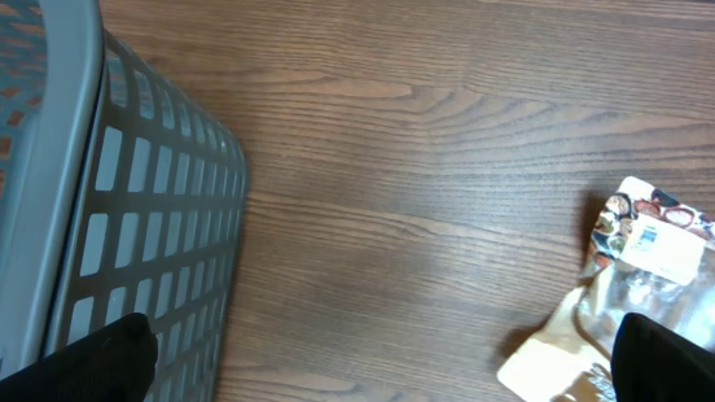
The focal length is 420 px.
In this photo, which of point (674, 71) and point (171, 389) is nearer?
point (171, 389)

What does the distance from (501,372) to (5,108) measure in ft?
1.686

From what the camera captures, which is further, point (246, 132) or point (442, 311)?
point (246, 132)

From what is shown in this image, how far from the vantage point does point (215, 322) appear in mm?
362

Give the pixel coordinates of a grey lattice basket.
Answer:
(25, 189)

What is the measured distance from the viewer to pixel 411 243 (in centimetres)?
39.5

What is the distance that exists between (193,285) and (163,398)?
0.072m

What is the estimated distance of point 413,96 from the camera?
0.399 m

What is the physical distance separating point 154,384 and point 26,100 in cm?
31.8

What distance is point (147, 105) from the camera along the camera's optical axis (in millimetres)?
203

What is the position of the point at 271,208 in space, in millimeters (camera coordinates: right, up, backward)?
(-84, -7, -413)

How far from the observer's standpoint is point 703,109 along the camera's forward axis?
1.204 ft

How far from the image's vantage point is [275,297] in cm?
41.0

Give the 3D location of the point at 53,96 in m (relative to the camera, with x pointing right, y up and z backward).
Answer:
(-0.101, 0.035, -0.140)

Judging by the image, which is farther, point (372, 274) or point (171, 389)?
point (372, 274)

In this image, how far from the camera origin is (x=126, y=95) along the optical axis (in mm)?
183

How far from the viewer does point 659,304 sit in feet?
1.104

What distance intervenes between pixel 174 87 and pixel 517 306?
1.084 feet
